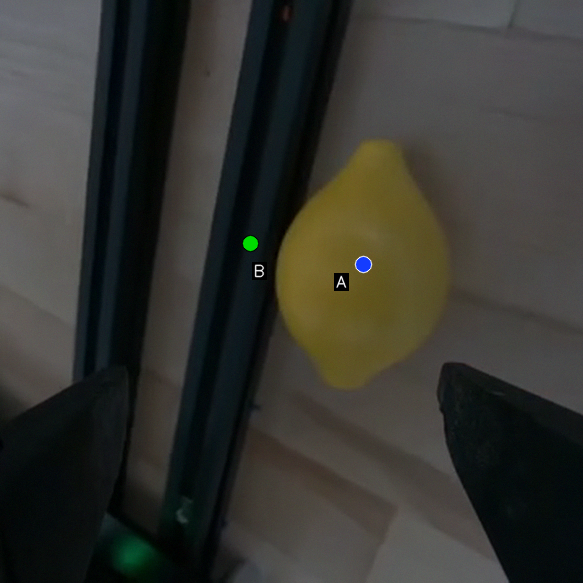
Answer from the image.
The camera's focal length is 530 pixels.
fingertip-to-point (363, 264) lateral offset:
right 25 mm
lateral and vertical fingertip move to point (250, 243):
left 1 mm, up 15 mm
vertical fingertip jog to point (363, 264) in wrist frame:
up 18 mm
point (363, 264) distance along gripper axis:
29 mm
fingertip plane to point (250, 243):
64 mm
